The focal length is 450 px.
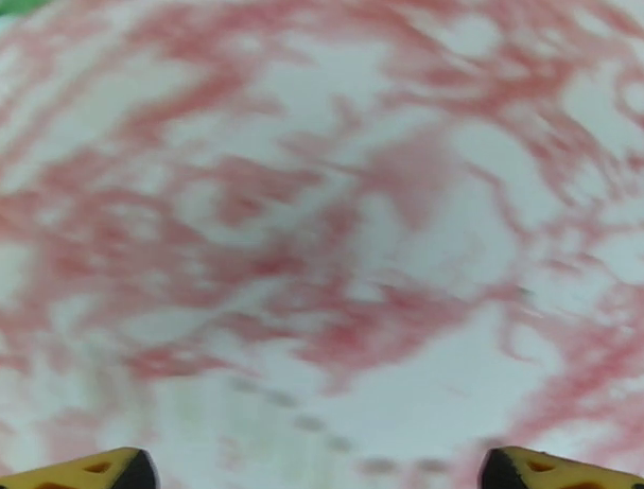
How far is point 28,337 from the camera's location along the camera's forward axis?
0.820 ft

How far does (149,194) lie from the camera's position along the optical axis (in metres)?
0.27

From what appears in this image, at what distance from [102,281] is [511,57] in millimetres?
303

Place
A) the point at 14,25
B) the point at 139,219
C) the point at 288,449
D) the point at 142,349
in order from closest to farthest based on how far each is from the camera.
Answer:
the point at 288,449 < the point at 142,349 < the point at 139,219 < the point at 14,25

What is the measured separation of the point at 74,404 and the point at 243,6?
29.8 centimetres

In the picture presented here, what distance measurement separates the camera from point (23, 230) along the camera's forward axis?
27.1 cm

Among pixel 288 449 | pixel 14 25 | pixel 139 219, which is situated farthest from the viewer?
pixel 14 25

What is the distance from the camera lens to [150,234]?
10.16 inches

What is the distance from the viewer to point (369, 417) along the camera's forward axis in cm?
21.9

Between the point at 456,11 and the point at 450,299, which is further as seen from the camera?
the point at 456,11

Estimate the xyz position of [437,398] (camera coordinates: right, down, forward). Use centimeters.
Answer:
(6.0, 7.9, 21.8)

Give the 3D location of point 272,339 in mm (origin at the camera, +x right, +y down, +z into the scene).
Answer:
(-26, 50, 235)

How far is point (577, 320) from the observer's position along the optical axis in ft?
0.72

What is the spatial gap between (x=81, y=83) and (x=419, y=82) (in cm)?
25.3

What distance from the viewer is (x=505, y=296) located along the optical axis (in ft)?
0.75

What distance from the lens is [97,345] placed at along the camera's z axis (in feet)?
0.80

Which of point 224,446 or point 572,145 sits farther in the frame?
point 572,145

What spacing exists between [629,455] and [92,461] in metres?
0.27

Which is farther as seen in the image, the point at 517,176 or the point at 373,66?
the point at 373,66

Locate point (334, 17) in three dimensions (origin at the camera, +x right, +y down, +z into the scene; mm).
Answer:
(9, -158, 286)

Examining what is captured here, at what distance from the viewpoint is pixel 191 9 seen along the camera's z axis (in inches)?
11.95

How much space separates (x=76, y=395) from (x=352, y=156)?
223 millimetres

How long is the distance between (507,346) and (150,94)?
0.28m
